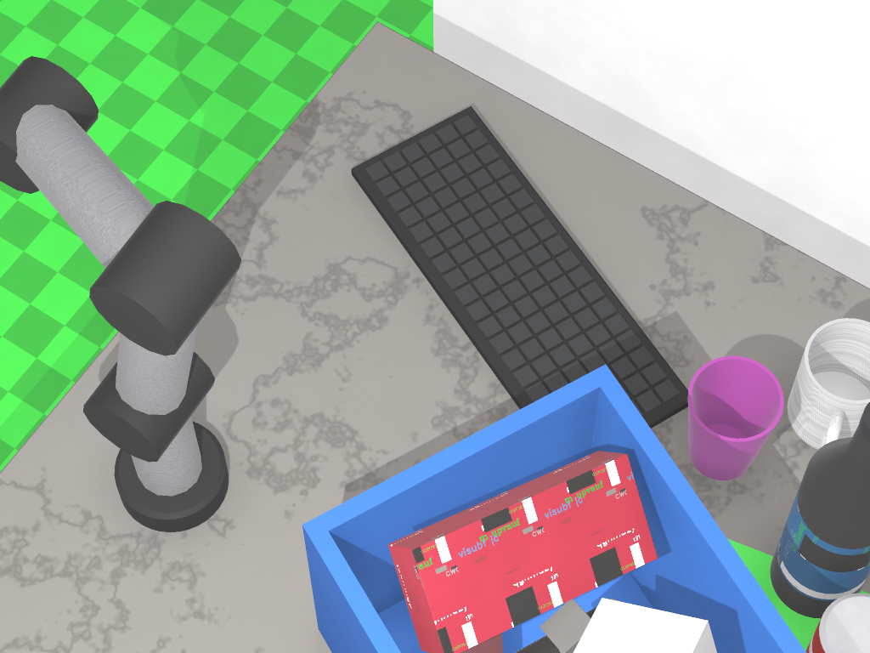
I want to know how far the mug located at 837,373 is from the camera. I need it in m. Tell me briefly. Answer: Approximately 1.78m.
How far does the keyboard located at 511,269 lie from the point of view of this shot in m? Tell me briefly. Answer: 1.82m.
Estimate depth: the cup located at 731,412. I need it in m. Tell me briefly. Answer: 1.75m or so.
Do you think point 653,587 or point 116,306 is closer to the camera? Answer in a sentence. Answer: Point 116,306 is closest.
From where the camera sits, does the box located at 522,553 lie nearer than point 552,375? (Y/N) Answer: Y.
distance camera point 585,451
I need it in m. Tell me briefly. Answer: About 1.63m.
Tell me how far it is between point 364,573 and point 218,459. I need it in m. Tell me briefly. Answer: Looks like 0.19m.
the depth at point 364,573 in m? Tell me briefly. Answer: 1.59m or so.
